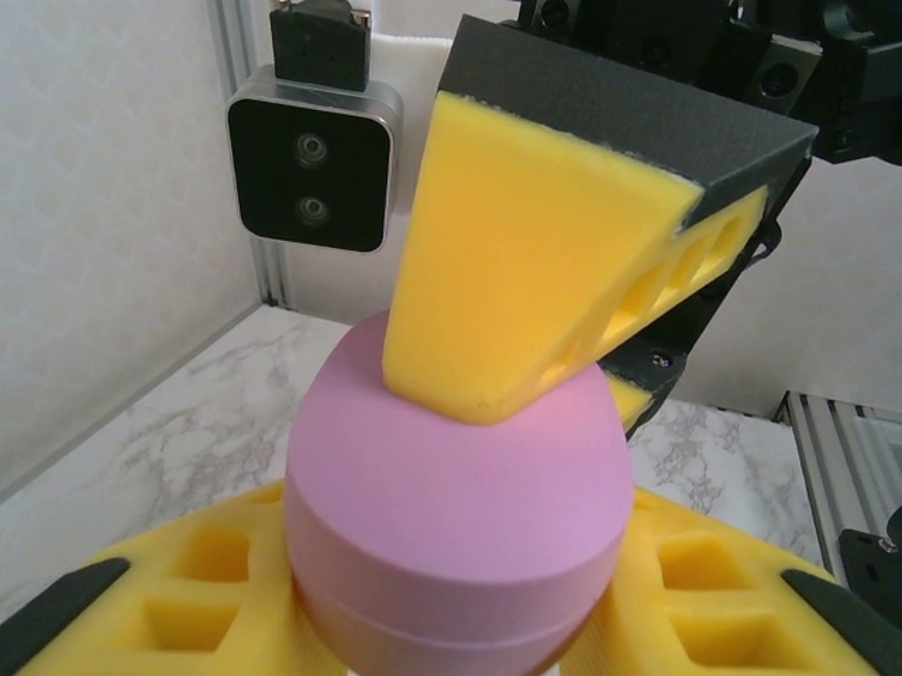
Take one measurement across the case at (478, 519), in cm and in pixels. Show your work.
Actual size ~ 3.5 cm
Endpoints: (286, 472), (616, 554)
Size in the image = sqrt((616 - 286)**2 + (554 - 472)**2) = 340 px
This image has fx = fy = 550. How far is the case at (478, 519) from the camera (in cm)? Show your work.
Distance = focal length * actual size / size in the image = 550 * 3.5 / 340 = 5.7 cm
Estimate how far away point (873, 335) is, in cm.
60.3
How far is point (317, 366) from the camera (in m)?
0.684
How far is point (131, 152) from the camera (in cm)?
58.2
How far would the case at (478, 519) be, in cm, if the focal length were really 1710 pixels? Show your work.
Distance = focal length * actual size / size in the image = 1710 * 3.5 / 340 = 17.6 cm
